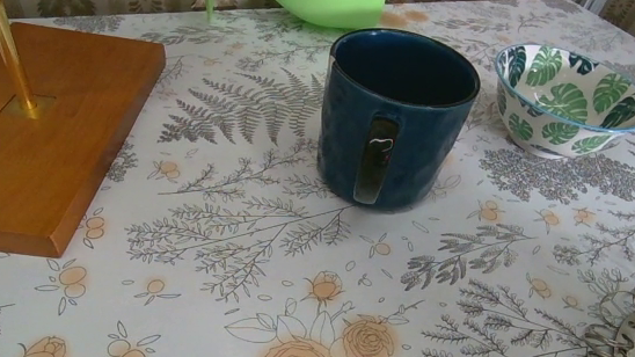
**Question:** What would the glossy blue mug seen at column 398, row 118 measure tip to tip in cm?
**Answer:** 11.5 centimeters

**Question:** I'm about to grab the glossy blue mug seen at column 398, row 118. How wide is it in cm?
**Answer:** 8.2 centimeters

